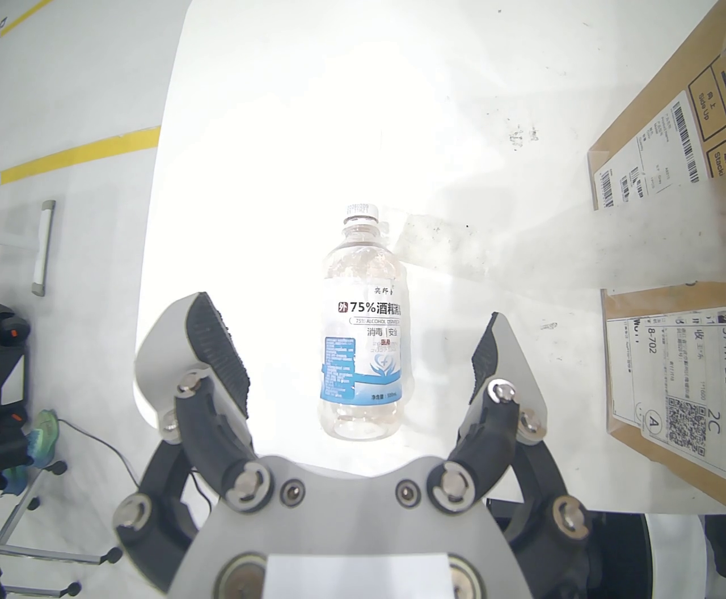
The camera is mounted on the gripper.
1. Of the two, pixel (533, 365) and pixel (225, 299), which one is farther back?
Pixel (225, 299)
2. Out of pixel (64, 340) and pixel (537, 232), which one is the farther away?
Pixel (64, 340)
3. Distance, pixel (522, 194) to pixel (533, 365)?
About 144 mm
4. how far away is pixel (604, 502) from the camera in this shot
About 199 mm
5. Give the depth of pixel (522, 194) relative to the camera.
About 227 mm
